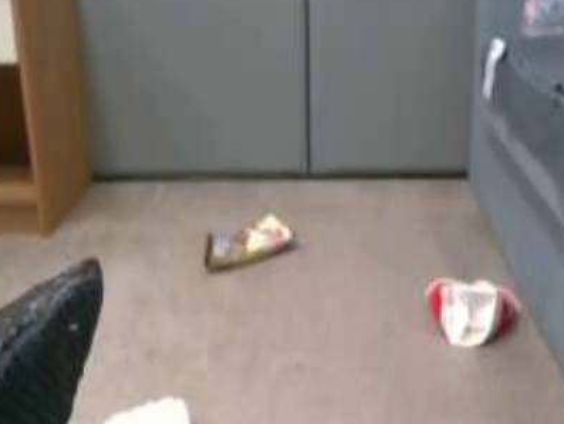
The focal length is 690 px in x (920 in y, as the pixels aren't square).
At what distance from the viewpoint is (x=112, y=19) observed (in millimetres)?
1620

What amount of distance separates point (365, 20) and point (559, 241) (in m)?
0.768

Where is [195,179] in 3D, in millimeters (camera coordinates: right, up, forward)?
(-202, 56, 1667)

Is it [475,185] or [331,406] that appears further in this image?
[475,185]

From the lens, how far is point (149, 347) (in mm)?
1053

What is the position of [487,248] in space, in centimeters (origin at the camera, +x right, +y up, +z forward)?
(39.5, -5.1, 130.6)

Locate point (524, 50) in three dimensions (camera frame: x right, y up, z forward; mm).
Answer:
(414, 208, 1163)

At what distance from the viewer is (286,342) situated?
1055 millimetres

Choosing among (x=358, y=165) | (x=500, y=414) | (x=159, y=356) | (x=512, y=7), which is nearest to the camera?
(x=500, y=414)

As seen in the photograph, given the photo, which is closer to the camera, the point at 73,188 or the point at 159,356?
the point at 159,356

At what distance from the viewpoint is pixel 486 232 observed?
1.368m

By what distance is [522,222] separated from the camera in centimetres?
114.1

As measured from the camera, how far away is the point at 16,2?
4.315 ft

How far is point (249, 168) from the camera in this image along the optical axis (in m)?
1.706

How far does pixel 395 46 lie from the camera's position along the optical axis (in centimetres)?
160.9

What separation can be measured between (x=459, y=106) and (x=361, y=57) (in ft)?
0.822

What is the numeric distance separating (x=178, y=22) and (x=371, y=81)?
453 millimetres

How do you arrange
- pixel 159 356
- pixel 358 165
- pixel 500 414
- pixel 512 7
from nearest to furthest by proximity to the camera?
pixel 500 414, pixel 159 356, pixel 512 7, pixel 358 165

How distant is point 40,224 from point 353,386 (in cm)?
76.0

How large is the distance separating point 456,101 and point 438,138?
0.260 feet

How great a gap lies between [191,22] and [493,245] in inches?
30.59

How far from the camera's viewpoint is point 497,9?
1.436 metres

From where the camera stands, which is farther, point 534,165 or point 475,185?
point 475,185
